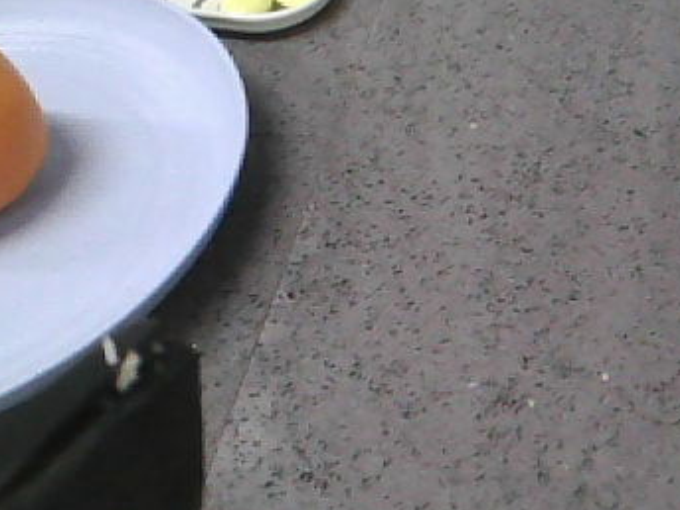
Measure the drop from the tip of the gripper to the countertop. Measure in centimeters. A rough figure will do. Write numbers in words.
seventeen centimetres

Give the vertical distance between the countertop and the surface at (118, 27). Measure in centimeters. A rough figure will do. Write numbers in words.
two centimetres

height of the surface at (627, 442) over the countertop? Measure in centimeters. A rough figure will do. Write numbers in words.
zero centimetres

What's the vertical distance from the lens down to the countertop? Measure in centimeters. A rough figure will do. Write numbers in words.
twenty-seven centimetres

